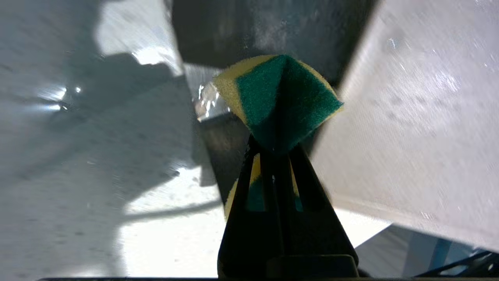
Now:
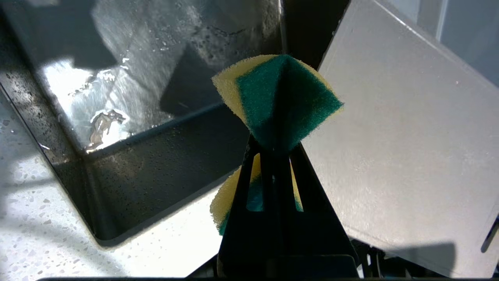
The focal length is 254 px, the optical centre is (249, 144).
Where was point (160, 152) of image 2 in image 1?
hidden
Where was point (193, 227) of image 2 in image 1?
hidden
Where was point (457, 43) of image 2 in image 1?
out of view
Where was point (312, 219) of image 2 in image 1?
on the gripper
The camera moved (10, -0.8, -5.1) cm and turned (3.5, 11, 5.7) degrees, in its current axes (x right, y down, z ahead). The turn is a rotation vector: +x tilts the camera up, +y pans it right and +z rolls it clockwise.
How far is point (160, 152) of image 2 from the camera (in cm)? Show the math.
In image 1: hidden, so can't triangulate
Estimated depth ≈ 39.3 cm
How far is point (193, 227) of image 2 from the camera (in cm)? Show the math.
In image 1: hidden, so can't triangulate
Estimated depth ≈ 30.1 cm
